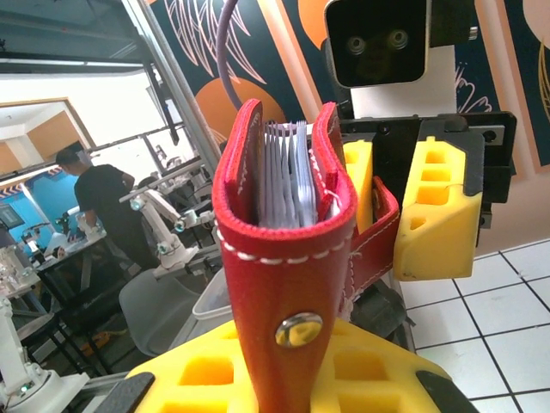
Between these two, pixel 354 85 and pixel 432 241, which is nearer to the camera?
pixel 432 241

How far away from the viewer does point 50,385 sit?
0.76 metres

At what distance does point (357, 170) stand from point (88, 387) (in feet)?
3.06

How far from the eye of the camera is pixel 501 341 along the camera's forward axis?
19.04 inches

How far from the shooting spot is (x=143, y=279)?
1429 millimetres

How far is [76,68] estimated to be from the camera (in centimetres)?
389.8

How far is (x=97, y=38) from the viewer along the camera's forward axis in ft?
12.99

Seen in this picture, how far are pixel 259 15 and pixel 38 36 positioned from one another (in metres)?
3.91

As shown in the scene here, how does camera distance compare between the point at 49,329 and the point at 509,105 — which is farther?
the point at 49,329

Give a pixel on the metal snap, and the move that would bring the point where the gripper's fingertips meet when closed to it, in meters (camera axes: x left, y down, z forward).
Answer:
(299,329), offset (-0.001, -0.017, -0.045)

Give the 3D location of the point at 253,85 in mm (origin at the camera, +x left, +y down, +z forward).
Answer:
(44, -263, 718)

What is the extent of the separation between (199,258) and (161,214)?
0.754 ft

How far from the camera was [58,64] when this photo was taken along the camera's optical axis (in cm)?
369.7

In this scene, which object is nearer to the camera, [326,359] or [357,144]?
[326,359]

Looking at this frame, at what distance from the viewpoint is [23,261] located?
8.204ft

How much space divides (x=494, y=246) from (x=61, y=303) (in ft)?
8.54

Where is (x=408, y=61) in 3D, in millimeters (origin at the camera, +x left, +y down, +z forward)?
(-59, -66, 150)

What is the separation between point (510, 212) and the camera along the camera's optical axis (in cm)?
70.0
